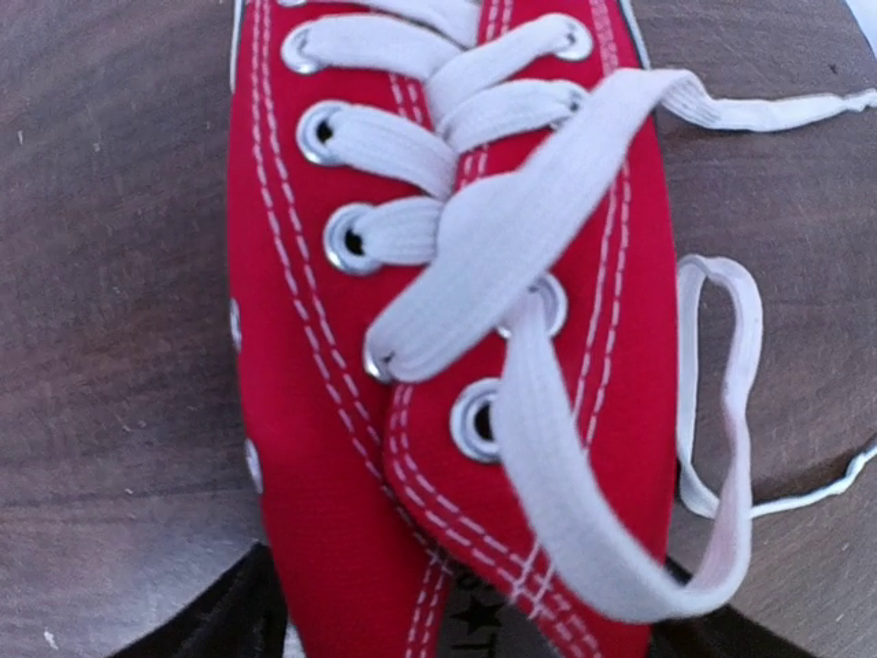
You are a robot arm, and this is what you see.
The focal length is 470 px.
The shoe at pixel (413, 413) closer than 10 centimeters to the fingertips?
Yes
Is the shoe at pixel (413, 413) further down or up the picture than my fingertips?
Up
